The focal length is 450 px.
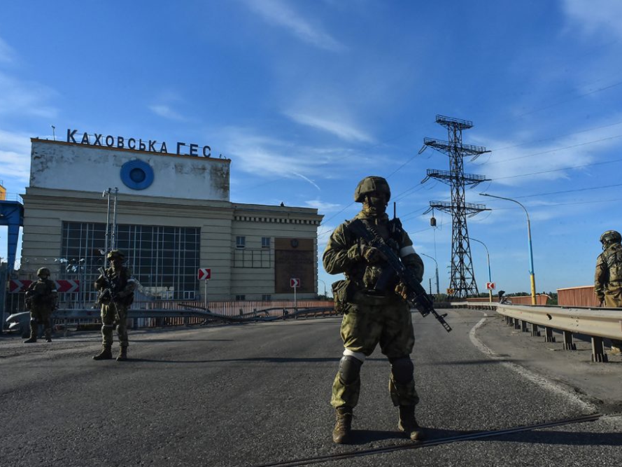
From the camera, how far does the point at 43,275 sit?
1115cm

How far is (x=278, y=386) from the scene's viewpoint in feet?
16.2

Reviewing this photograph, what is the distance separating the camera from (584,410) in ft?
11.8

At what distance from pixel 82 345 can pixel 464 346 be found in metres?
8.08

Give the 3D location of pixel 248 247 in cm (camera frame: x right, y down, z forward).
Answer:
(-629, 141, 4474)

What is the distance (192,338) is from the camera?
11934 mm

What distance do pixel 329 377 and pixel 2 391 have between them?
3607 millimetres

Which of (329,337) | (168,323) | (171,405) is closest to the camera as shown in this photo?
(171,405)

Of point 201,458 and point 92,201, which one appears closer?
point 201,458

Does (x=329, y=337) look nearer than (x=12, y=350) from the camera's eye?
No

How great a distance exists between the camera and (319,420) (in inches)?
139

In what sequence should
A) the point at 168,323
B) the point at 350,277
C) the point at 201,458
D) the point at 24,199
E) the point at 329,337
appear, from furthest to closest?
1. the point at 24,199
2. the point at 168,323
3. the point at 329,337
4. the point at 350,277
5. the point at 201,458

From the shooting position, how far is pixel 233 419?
357cm

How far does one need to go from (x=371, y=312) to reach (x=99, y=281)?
5.96m

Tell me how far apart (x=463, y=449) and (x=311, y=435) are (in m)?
1.01

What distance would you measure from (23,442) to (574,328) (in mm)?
6572

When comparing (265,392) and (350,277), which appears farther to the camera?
(265,392)

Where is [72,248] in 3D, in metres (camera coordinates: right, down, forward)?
(-20.45, 1.27, 38.43)

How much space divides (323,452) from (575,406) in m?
2.32

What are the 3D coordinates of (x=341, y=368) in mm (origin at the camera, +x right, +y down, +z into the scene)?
(218, 978, 3237)

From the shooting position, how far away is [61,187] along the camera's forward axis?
40028 mm

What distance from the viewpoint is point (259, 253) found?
44.9 m

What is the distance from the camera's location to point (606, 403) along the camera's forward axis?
3792mm
